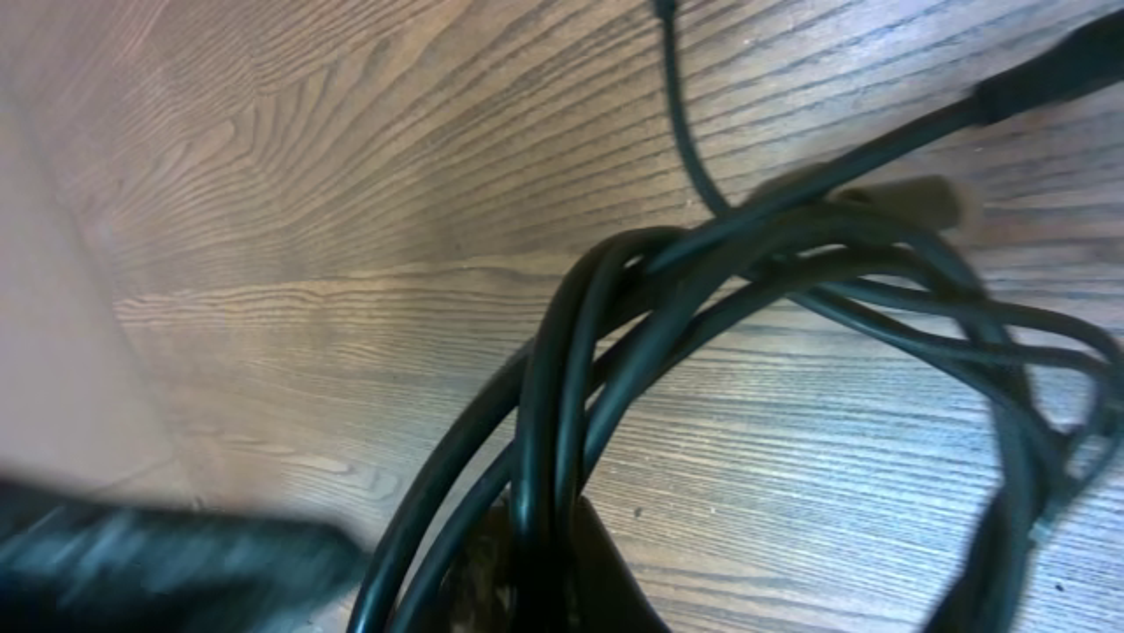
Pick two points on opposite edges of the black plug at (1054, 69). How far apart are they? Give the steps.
Physical span ≈ 1.4 cm
Edges: (1046, 53), (1069, 98)
Apparent span = √((1069 − 1046)² + (98 − 53)²) = 51 px
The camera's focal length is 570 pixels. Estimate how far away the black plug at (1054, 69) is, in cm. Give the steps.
Depth = focal length × physical span ÷ apparent span = 570 × 1.4 ÷ 51 = 15.6 cm
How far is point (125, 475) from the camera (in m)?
0.751
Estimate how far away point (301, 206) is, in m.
0.390
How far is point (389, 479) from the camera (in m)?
0.452
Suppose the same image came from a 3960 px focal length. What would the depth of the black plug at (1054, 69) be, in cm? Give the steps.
Depth = focal length × physical span ÷ apparent span = 3960 × 1.4 ÷ 51 = 108.7 cm
